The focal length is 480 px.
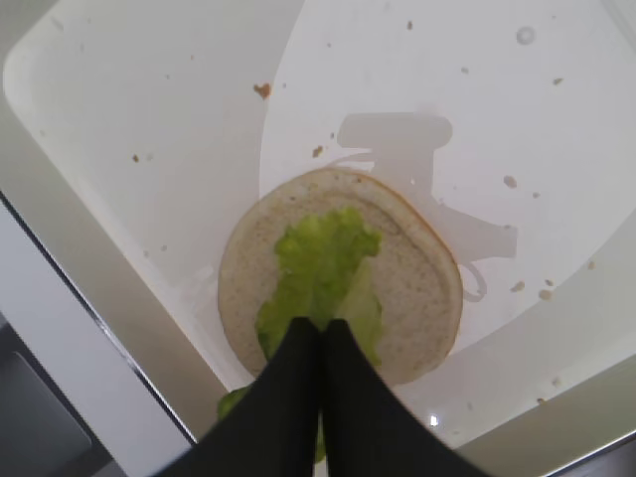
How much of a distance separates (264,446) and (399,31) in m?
0.145

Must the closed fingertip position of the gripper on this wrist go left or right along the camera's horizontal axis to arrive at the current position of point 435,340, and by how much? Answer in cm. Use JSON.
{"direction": "right", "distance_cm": 4.1}

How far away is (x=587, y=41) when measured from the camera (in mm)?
161

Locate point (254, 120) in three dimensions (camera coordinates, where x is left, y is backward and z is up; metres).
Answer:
(0.025, -0.182, 0.039)

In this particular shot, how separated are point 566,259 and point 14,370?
1.229 feet

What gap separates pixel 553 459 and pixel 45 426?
1.157 feet

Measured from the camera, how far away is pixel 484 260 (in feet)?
0.587

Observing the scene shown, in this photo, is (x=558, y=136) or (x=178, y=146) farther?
(x=178, y=146)

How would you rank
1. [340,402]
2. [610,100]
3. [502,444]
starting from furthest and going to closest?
[502,444] → [610,100] → [340,402]

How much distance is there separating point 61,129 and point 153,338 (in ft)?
0.298

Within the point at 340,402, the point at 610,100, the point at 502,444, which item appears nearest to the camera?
the point at 340,402

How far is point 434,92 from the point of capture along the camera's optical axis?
17.1cm

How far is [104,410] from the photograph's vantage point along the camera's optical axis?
22.2 centimetres

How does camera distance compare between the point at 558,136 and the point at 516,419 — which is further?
the point at 516,419

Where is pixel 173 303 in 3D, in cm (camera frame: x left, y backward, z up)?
(6.1, -20.2, -3.3)

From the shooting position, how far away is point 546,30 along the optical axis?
16.2 cm

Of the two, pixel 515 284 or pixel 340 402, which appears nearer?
pixel 340 402

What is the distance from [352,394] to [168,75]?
14.6 centimetres

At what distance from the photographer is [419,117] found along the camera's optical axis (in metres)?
0.173

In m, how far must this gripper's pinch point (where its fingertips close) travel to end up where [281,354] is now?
0.025

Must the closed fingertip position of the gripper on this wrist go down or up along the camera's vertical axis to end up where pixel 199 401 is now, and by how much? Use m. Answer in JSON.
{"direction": "down", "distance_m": 0.039}

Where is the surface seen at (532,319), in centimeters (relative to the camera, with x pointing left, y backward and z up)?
(-7.8, -18.1, -3.5)

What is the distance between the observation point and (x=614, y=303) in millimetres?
175

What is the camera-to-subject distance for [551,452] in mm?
173

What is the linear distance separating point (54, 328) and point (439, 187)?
177 millimetres

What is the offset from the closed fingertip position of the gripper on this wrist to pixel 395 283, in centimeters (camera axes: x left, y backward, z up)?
(-2.6, -5.1, 1.2)

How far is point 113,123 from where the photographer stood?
191mm
